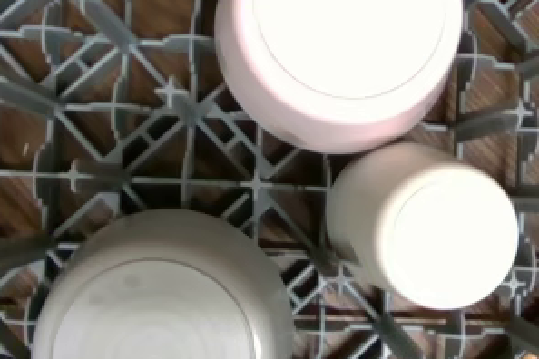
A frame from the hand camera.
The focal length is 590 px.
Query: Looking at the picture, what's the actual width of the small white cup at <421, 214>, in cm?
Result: My estimate is 5.5 centimeters.
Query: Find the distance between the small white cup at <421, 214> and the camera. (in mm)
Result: About 224 millimeters from the camera.
